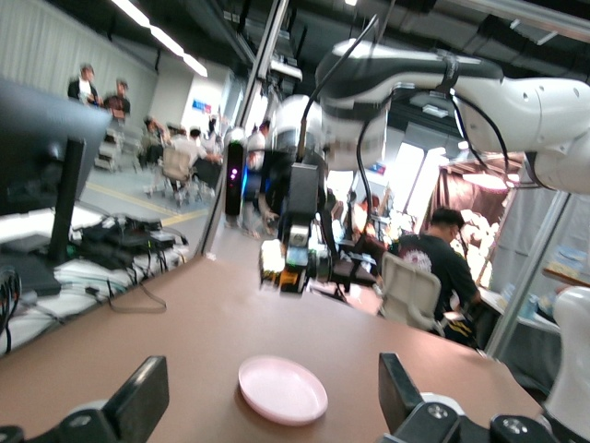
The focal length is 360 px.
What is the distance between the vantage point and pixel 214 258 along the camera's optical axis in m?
1.439

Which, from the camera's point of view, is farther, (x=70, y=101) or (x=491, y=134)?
(x=70, y=101)

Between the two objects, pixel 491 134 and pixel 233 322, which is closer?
pixel 491 134

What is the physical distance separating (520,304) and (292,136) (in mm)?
1204

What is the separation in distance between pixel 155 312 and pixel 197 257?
0.531m

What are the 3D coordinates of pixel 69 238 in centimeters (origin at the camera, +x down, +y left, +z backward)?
(3.9, 69.0, -107.1)

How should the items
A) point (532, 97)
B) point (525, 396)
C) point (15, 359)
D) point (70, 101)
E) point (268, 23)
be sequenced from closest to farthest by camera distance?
point (532, 97) < point (15, 359) < point (70, 101) < point (525, 396) < point (268, 23)

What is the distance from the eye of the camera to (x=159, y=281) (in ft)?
3.488

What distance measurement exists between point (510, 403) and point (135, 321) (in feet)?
3.498

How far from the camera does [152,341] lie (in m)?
0.750

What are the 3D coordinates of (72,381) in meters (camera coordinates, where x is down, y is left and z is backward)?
(0.253, 0.366, -0.574)

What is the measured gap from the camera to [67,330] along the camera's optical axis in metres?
0.692

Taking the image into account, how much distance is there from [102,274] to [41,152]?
344 millimetres

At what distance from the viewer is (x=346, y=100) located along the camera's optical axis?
17.91 inches

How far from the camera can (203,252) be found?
1.417 m

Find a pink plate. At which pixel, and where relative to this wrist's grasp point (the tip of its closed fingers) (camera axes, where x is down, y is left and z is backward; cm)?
(282, 389), offset (26.5, 2.0, -54.5)

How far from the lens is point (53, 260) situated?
0.937 meters

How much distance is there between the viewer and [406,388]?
4.68 inches
